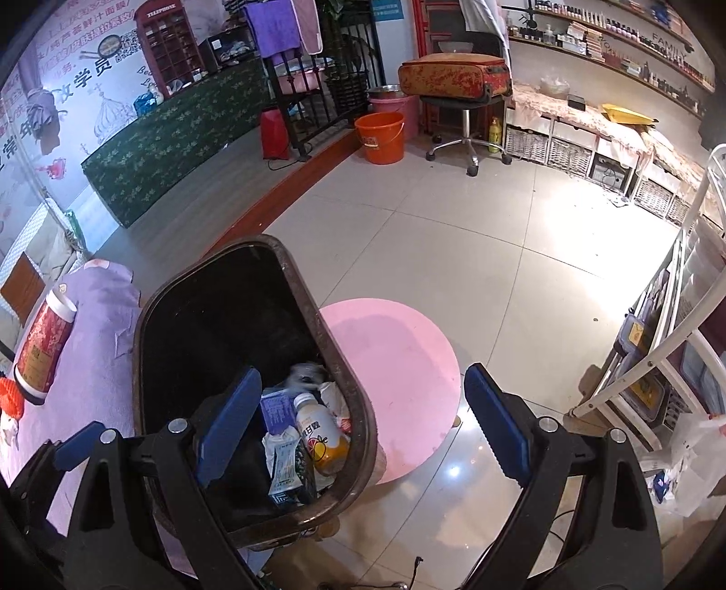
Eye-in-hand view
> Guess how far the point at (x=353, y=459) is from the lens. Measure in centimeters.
14.9
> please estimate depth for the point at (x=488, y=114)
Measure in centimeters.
131.8
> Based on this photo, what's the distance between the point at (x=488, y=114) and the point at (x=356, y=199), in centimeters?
100.2
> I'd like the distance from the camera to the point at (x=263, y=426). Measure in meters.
0.444
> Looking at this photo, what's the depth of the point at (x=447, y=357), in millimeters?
494
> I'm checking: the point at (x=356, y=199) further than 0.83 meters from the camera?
yes
